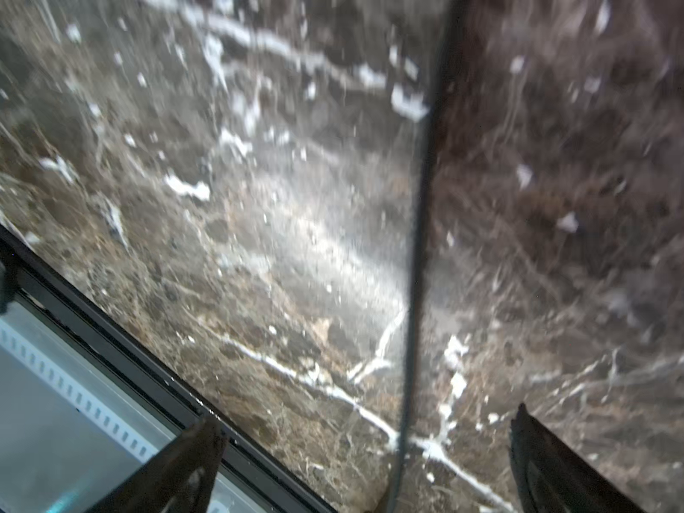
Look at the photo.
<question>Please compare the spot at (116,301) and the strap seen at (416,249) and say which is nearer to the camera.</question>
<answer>strap seen at (416,249)</answer>
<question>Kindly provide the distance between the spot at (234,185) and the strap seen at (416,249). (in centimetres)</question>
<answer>10.8</answer>
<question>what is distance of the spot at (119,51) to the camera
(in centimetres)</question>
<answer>16.9</answer>
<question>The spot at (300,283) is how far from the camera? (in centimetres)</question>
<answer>17.6</answer>
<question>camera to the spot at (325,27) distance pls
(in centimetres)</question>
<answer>13.1</answer>
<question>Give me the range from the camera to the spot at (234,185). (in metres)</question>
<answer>0.171</answer>
